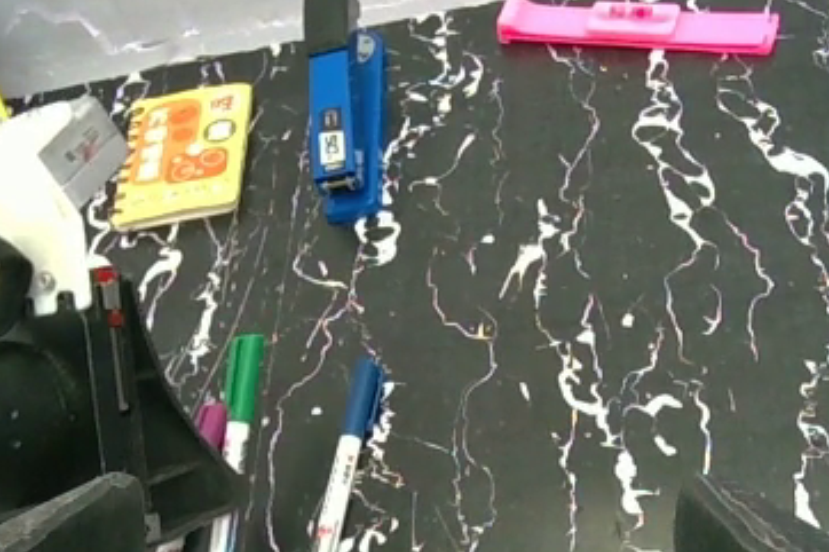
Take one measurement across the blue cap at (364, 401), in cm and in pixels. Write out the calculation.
Real span: about 3.7 cm
Endpoints: (357, 433), (374, 361)
Apparent span = sqrt((374 - 357)^2 + (433 - 361)^2) = 74 px
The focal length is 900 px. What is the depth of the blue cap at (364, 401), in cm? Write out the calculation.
Depth = focal length * real span / apparent span = 900 * 3.7 / 74 = 45.0 cm
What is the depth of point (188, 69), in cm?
60.8
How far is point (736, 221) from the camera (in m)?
0.439
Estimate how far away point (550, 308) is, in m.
0.438
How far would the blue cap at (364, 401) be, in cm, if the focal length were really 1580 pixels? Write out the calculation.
Depth = focal length * real span / apparent span = 1580 * 3.7 / 74 = 79.0 cm
